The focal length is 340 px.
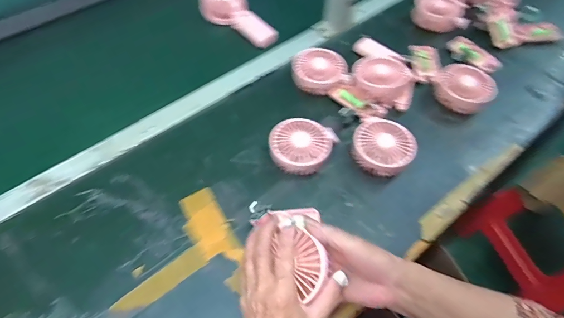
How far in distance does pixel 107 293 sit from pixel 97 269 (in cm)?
3.6

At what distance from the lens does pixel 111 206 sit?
486mm

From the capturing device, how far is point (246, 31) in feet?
2.254

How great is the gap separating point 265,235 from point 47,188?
0.365 meters

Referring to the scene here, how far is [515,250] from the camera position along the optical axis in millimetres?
1067

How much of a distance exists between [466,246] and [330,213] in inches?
33.70

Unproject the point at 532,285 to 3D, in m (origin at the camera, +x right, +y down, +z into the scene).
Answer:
(0.787, 0.396, 1.059)

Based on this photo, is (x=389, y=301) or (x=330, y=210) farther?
(x=330, y=210)

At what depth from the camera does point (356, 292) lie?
1.195ft

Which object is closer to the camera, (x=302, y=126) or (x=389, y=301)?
(x=389, y=301)

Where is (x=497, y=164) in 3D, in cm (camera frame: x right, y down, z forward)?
(35.1, 1.0, 54.7)

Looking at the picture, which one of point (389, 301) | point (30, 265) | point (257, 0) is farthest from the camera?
point (257, 0)

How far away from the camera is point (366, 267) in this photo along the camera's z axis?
0.353m

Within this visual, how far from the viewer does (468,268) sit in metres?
1.139

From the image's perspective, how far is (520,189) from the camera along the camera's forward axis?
961 millimetres

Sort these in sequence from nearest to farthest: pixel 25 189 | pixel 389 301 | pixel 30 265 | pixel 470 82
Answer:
pixel 389 301 → pixel 30 265 → pixel 25 189 → pixel 470 82

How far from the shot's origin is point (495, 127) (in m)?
0.595

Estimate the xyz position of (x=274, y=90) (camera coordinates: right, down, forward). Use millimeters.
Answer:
(-14, -127, 622)

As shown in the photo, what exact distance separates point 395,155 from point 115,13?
66.7cm

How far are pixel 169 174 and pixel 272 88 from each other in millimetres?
239

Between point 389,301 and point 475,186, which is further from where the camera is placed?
point 475,186

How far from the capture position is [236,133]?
58.9cm

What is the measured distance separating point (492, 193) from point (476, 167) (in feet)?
2.028
